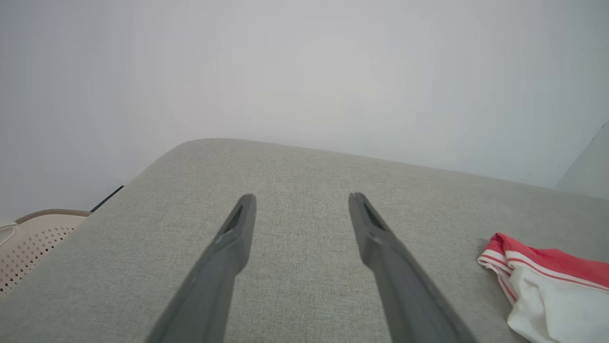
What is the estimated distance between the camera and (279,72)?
1.573 ft

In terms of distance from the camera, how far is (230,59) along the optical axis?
470 mm

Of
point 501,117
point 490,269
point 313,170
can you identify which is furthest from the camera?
point 501,117

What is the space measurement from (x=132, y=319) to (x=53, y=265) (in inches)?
4.20

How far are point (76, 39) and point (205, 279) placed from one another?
63.8 centimetres

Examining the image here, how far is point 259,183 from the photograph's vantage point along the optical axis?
328 mm

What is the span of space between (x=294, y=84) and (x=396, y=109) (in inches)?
9.11

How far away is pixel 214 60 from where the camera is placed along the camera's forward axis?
47.1 cm

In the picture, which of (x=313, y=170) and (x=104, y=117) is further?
(x=104, y=117)

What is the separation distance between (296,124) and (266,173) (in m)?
0.215

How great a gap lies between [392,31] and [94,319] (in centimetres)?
56.9

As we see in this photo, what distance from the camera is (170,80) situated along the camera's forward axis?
49.0cm

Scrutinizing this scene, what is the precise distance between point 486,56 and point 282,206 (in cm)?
50.9

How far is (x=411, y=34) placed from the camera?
44.1 centimetres

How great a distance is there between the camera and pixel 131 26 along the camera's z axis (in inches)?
17.22

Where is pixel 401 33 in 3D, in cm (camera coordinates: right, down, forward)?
(19.1, -25.0, 44.1)

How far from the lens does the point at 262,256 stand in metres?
0.227

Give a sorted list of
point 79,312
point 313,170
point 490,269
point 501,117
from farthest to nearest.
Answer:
point 501,117, point 313,170, point 490,269, point 79,312

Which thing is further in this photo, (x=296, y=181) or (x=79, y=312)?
(x=296, y=181)

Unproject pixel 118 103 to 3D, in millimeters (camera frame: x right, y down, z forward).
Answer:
(-416, -135, 513)

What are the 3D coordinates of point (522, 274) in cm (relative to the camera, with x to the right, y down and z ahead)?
(22.3, 11.3, 22.2)

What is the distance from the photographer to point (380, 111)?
1.689 ft

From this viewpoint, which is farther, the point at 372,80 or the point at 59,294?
the point at 372,80
